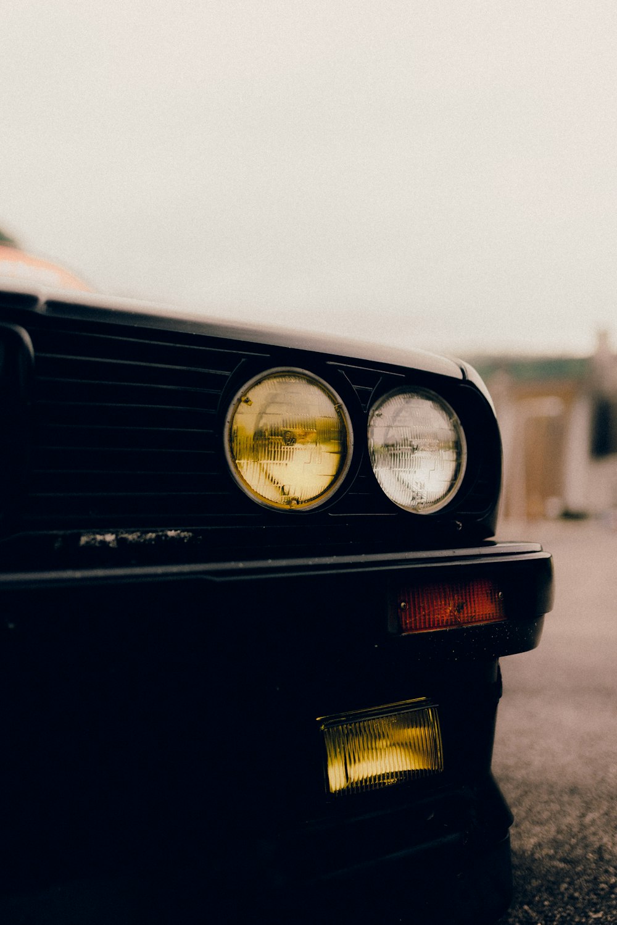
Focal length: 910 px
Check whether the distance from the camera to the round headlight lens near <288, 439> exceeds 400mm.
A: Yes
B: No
A

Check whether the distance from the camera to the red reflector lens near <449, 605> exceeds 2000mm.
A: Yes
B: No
B

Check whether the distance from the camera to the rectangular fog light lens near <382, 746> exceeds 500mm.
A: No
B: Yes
B

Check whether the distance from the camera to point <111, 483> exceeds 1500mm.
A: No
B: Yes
A

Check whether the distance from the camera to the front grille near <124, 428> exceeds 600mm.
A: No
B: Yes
B

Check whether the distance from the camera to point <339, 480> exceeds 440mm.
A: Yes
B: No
A

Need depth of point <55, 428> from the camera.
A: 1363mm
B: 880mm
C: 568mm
B

